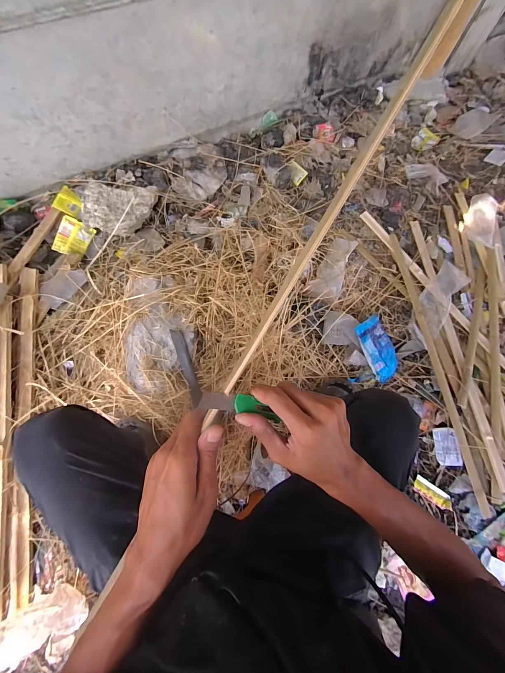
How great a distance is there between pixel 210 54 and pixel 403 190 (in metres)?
0.810

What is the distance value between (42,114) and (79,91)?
0.126 meters

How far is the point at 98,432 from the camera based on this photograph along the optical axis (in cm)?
44.3

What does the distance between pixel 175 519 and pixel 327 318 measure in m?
0.738

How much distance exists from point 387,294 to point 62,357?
1049 millimetres

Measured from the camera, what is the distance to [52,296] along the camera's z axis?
90.0 cm

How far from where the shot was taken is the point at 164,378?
0.807 m

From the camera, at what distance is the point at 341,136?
1.210 metres

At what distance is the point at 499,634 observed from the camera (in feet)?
0.908

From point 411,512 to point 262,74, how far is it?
1.297 meters

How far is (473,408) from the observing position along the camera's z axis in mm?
877

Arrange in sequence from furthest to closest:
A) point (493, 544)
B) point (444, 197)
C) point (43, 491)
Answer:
point (444, 197), point (493, 544), point (43, 491)

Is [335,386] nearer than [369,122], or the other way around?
[335,386]

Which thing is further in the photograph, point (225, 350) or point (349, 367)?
point (349, 367)

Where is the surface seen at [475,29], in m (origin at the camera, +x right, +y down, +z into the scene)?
(0.897, -1.235, 1.179)

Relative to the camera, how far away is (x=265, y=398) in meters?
0.303

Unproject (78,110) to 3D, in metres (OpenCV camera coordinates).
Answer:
(-0.509, -0.661, 0.861)

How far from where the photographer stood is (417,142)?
4.012 ft

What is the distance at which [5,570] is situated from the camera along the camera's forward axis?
27.46 inches

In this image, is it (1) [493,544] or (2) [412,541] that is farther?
(1) [493,544]

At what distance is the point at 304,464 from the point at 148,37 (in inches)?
43.67

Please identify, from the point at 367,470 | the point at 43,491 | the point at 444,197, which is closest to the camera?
the point at 367,470

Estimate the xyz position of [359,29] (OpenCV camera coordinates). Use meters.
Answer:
(0.379, -1.082, 1.036)
